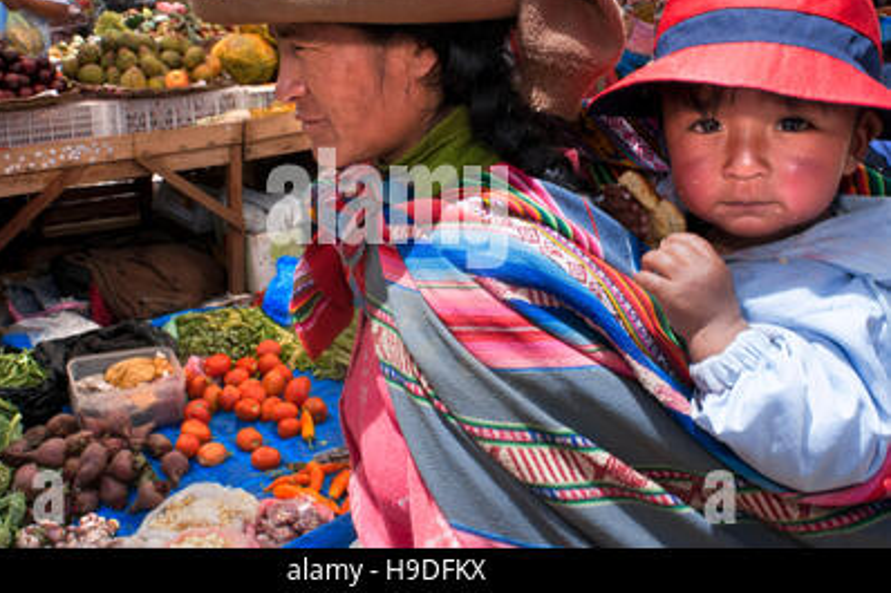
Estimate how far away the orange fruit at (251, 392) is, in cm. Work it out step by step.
Edges: (239, 390), (266, 390)
Physical size ≈ 12.4 cm
Size in pixels = 266 - 239 = 27 px
Focal length ≈ 790 px
Distance from the camera = focal length · physical size / size in pixels = 790 · 12.4 / 27 = 362.8 cm
